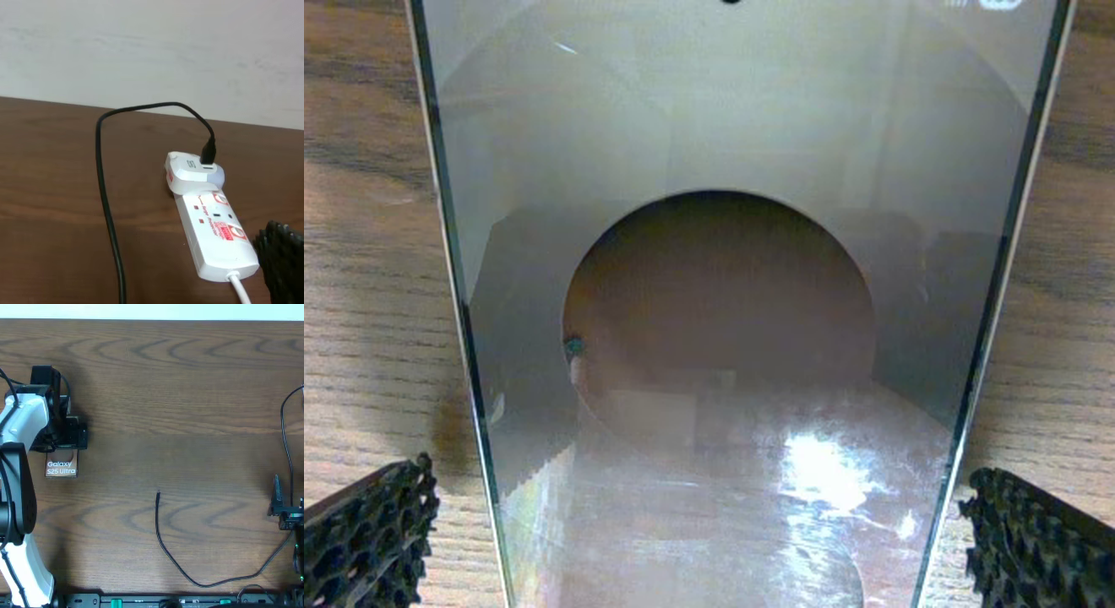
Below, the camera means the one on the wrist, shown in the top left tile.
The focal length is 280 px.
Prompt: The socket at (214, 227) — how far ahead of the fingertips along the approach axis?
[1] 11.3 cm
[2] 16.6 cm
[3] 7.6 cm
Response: [2]

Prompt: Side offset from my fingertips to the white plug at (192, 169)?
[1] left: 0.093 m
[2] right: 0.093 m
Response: [2]

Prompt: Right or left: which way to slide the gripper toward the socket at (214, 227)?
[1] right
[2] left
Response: [1]

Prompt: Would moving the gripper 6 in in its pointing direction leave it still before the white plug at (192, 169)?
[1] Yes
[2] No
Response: [1]

